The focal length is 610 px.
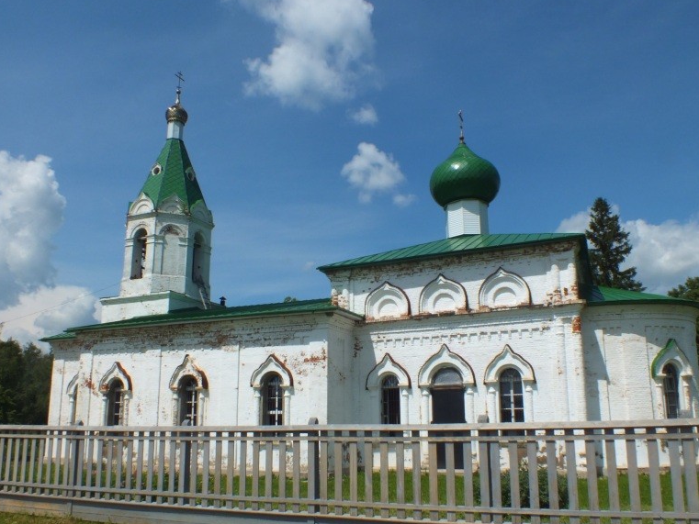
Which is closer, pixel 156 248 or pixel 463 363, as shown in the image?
pixel 463 363

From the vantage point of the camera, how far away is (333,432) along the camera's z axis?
703 cm

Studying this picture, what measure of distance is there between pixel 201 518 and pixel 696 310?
42.8ft

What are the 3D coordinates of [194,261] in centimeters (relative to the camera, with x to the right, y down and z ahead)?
(-551, -1, 2179)

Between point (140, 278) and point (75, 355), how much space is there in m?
3.73

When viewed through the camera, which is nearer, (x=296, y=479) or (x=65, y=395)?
(x=296, y=479)

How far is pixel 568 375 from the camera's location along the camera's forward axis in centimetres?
1370

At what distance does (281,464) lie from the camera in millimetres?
7039

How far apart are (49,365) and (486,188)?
46.1 metres

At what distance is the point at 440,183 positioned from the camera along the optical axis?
725 inches

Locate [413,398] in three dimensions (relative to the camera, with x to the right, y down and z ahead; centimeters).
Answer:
(163, 347, 1518)

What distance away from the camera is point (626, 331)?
1414 cm

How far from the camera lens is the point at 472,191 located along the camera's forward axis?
1802cm

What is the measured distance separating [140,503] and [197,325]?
31.6ft

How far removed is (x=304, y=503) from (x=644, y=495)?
209 inches

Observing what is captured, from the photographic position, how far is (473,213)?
18.1 m

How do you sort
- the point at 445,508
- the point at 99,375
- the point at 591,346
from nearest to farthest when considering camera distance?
the point at 445,508, the point at 591,346, the point at 99,375

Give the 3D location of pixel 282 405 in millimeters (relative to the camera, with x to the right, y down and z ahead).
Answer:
(-1760, 3782, 15874)

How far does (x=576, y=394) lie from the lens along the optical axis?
1346cm

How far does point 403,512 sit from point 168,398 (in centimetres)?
1230

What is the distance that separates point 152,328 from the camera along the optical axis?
1783 centimetres

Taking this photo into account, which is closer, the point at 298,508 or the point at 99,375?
the point at 298,508

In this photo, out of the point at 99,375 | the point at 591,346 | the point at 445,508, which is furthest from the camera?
the point at 99,375
